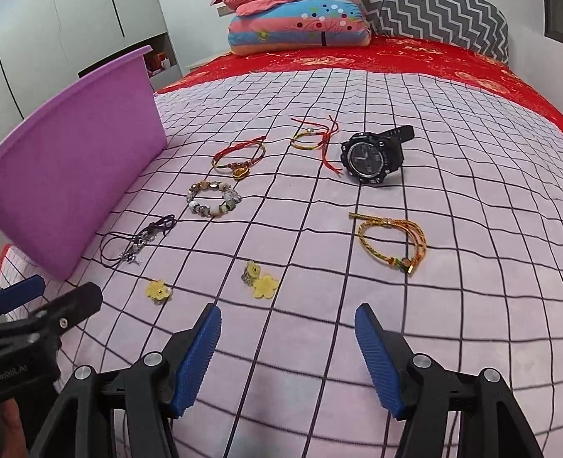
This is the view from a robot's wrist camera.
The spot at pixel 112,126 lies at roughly 27.5 centimetres from the camera.
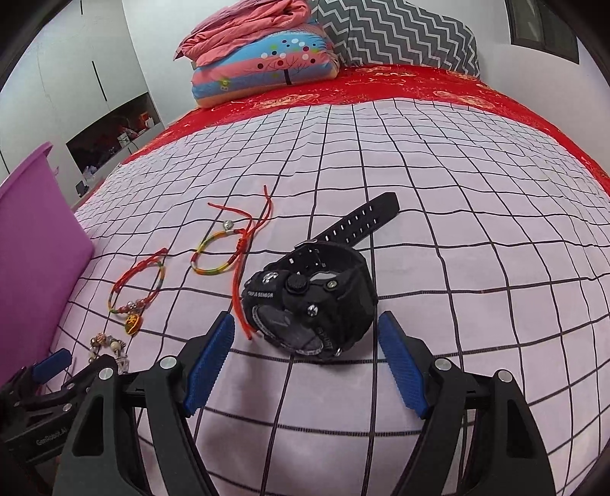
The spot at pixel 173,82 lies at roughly 140.5 centimetres from the camera.
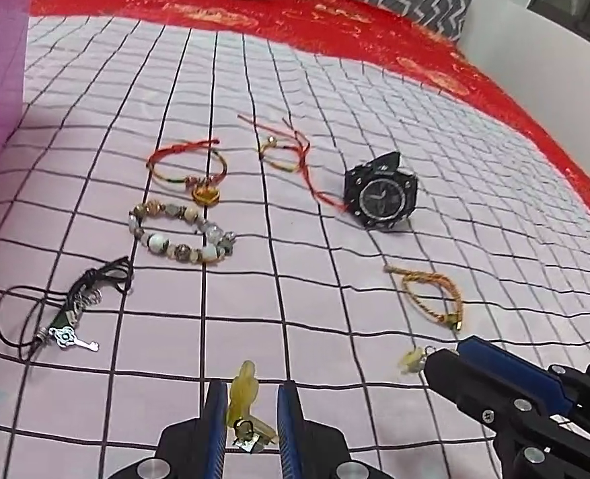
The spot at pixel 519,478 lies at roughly 8.6 centimetres from the camera.
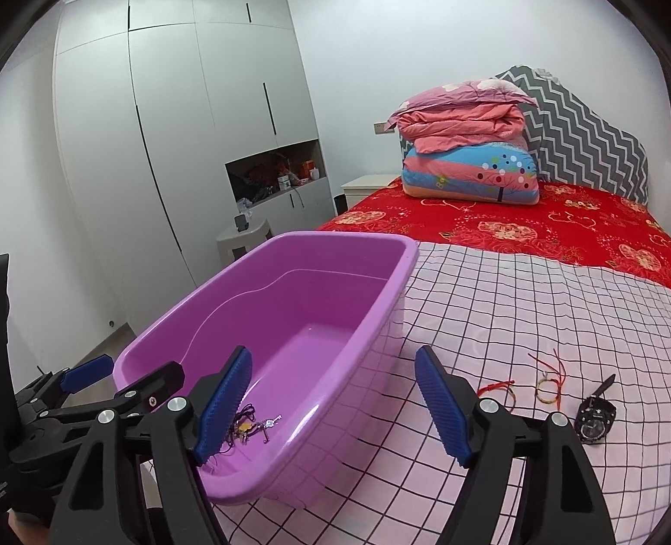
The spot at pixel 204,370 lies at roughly 32.9 centimetres from the camera.
